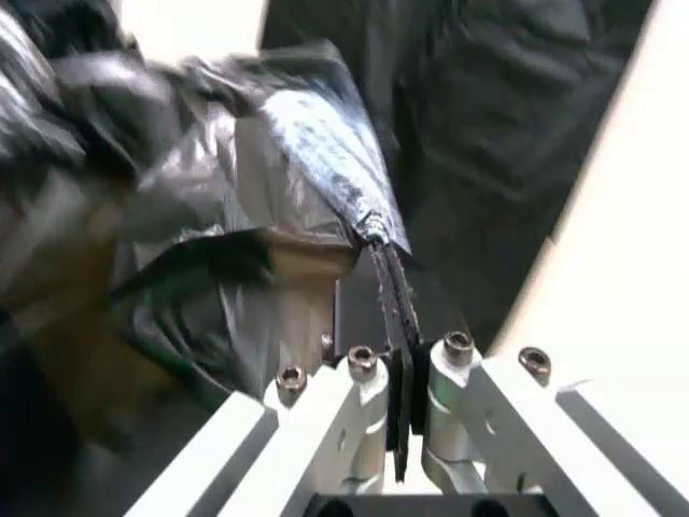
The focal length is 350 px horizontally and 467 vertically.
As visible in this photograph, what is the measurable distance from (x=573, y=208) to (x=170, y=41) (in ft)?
1.81

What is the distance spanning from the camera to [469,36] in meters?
0.31

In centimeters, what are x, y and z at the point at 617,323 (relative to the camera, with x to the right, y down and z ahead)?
(23.8, 4.1, 29.7)

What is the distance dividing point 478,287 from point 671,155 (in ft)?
0.54

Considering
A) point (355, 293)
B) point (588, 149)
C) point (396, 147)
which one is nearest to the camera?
point (355, 293)

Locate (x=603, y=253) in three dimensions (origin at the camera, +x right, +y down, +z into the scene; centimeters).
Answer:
(22.6, -0.4, 29.8)

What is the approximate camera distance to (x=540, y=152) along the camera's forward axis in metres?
0.29

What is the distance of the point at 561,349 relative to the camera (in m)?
0.32

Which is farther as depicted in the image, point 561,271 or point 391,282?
point 561,271

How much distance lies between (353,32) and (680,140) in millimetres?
282

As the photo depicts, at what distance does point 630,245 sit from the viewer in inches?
11.36

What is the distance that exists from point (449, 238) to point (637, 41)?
0.569ft

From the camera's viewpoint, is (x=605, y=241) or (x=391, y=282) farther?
(x=605, y=241)

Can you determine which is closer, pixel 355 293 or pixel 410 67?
pixel 355 293

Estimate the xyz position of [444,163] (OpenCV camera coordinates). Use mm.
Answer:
(99, -70, 334)

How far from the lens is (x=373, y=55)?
1.165 ft

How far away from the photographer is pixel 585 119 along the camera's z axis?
271mm

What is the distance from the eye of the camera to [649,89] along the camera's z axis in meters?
0.28

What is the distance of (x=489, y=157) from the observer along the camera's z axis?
309 mm

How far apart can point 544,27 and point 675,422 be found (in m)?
0.26

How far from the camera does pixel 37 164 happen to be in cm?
19.4

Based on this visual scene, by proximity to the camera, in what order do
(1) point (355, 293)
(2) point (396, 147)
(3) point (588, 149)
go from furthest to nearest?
(2) point (396, 147) → (3) point (588, 149) → (1) point (355, 293)

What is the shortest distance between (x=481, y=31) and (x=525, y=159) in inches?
3.61
